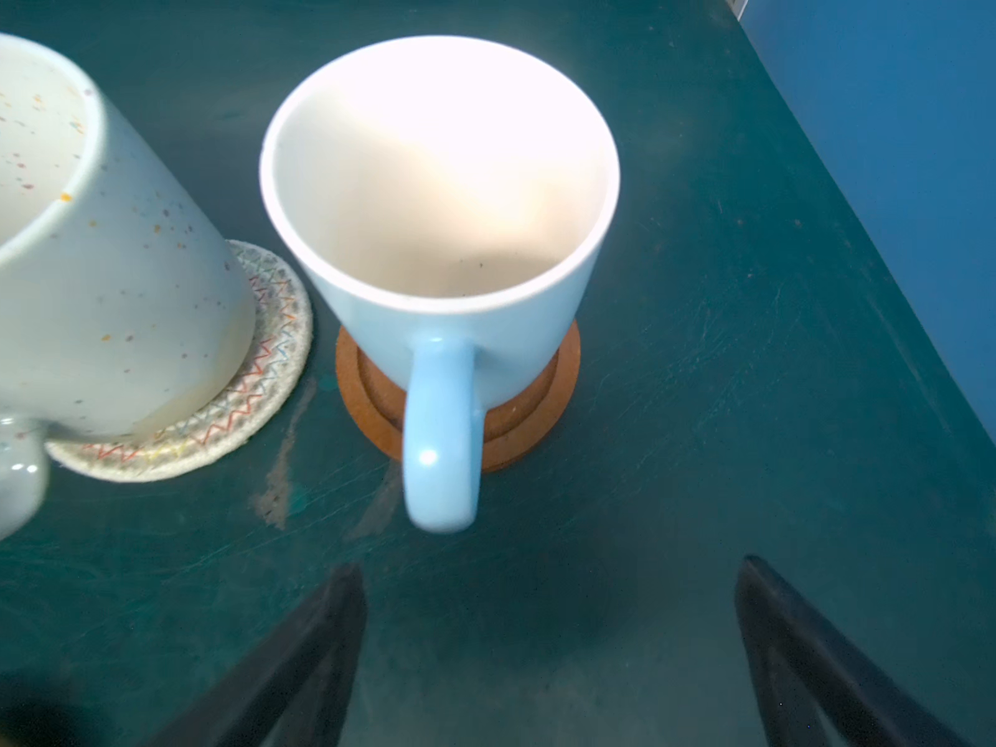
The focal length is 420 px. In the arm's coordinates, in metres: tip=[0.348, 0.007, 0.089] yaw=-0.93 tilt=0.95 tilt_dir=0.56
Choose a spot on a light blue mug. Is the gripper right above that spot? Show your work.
Light blue mug: pixel (441, 172)
Spot straight below the gripper: (515, 583)
Error right in the picture ≈ -0.032 m
Error up in the picture ≈ 0.110 m
Picture right, in the arm's axes = (cos(yaw), sin(yaw)) = (cos(-0.93), sin(-0.93)) = (0.598, -0.802)
Picture up, in the arm's axes = (-sin(yaw), cos(yaw)) = (0.802, 0.598)
Move = error right * picture right + error up * picture up = -0.032 * (0.598, -0.802) + 0.110 * (0.802, 0.598) = (0.069, 0.091) m
Goal = tip + move = (0.348, 0.007) + (0.069, 0.091) = (0.417, 0.098) m
Length of the move = sqrt(0.069^2 + 0.091^2) = 0.114 m
Lined up (within 0.02 m)? 0.114 >= 0.02, so no
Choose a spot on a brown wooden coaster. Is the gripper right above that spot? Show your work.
Brown wooden coaster: pixel (523, 418)
Spot straight below the gripper: (515, 583)
Error right in the picture ≈ 0.002 m
Error up in the picture ≈ 0.060 m
Picture right, in the arm's axes = (cos(yaw), sin(yaw)) = (cos(-0.93), sin(-0.93)) = (0.598, -0.802)
Picture up, in the arm's axes = (-sin(yaw), cos(yaw)) = (0.802, 0.598)
Move = error right * picture right + error up * picture up = 0.002 * (0.598, -0.802) + 0.060 * (0.802, 0.598) = (0.049, 0.034) m
Goal = tip + move = (0.348, 0.007) + (0.049, 0.034) = (0.397, 0.041) m
Length of the move = sqrt(0.049^2 + 0.034^2) = 0.060 m
Lined up (within 0.02 m)? 0.060 >= 0.02, so no
